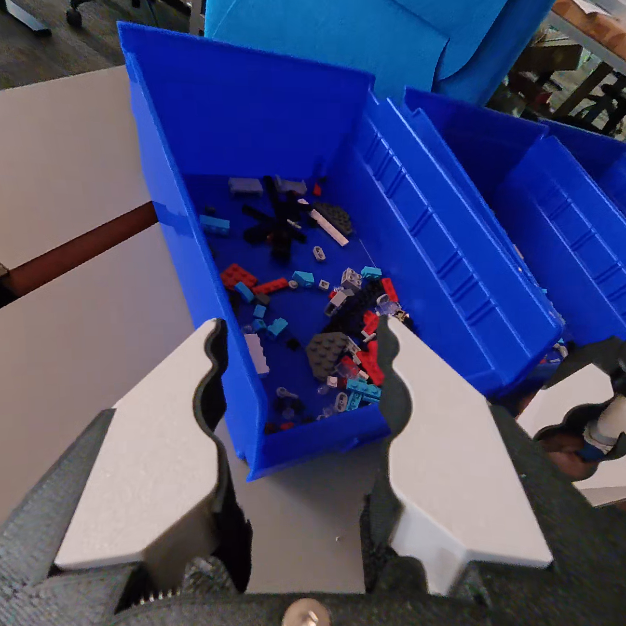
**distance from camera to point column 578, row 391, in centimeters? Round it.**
The depth is 25 cm.

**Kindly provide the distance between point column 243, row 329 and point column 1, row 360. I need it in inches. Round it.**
It comes to 6 in.

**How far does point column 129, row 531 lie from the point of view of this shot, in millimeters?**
About 60 mm.

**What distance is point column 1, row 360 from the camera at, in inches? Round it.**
Maybe 9 in.

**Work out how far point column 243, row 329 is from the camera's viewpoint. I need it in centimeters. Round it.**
It's about 28 cm away.

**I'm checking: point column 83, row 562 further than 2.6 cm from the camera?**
Yes

